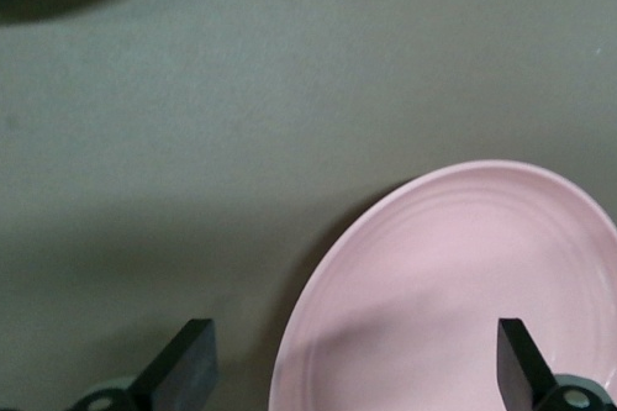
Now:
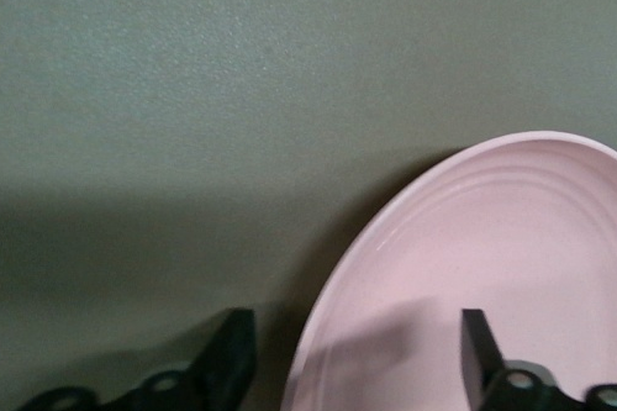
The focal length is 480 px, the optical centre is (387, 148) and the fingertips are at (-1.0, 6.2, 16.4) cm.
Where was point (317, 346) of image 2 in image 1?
[301, 344]
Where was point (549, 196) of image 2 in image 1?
[494, 209]
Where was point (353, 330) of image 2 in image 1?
[335, 329]
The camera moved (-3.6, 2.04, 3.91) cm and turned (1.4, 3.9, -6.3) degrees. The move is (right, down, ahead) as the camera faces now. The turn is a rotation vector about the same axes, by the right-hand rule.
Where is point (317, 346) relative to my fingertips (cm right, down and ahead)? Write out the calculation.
Match in image 1: (301, 344)
Lens distortion: small
With the camera's turn undone = (301, 344) rotated by (-1.4, -3.9, 6.3) degrees = (243, 348)
Parallax in x = 243 - 317 = -74 px
Pixels from centre = 243 - 387 = -144 px
Depth = (focal length * move right - pixels from centre * move ahead) / parallax = (480 * (-3.6) - (-144) * 3.91) / (-74) = (-1728 - (-563.04)) / (-74) = -1164.96 / (-74) = 15.7 cm
Right of the camera = (x - centre x) * depth / focal length = (317 - 387) * 15.7 / 480 = -2.3 cm
Down from the camera = (y - centre y) * depth / focal length = (346 - 148) * 15.7 / 480 = 6.5 cm
Offset = (right, down, depth) - fingertips = (-2.3, 6.5, 15.7) - (-1.0, 6.2, 16.4) = (-1.3, 0.3, -0.7) cm
Between the fingers? yes
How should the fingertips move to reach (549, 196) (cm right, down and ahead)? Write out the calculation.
Match in image 1: (494, 209)
Lens distortion: small
With the camera's turn undone = (494, 209) rotated by (-1.4, -3.9, 6.3) degrees = (453, 230)
Parallax in x = 453 - 549 = -96 px
Pixels from centre = 453 - 387 = 66 px
Depth = (focal length * move right - pixels from centre * move ahead) / parallax = (480 * (-3.6) - 66 * 3.91) / (-96) = (-1728 - 258.06) / (-96) = -1986.06 / (-96) = 20.7 cm
Right of the camera = (x - centre x) * depth / focal length = (549 - 387) * 20.7 / 480 = 7.0 cm
Down from the camera = (y - centre y) * depth / focal length = (196 - 148) * 20.7 / 480 = 2.1 cm
Offset = (right, down, depth) - fingertips = (7.0, 2.1, 20.7) - (-1.0, 6.2, 16.4) = (8.0, -4.1, 4.3) cm
Between the fingers? no
